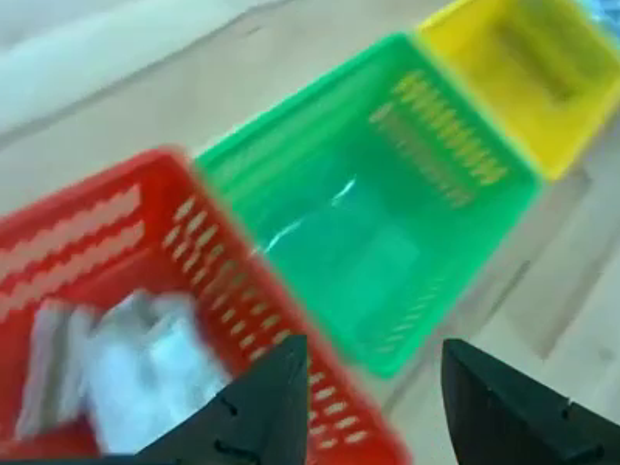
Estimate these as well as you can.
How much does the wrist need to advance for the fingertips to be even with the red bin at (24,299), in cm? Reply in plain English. The approach-axis offset between the TCP and the red bin at (24,299) is 7.9 cm.
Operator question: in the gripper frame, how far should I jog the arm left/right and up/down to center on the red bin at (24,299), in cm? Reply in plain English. In the gripper's frame, pointing the fingers straight at the red bin at (24,299) calls for a shift of 13.1 cm to the left and 2.1 cm down.
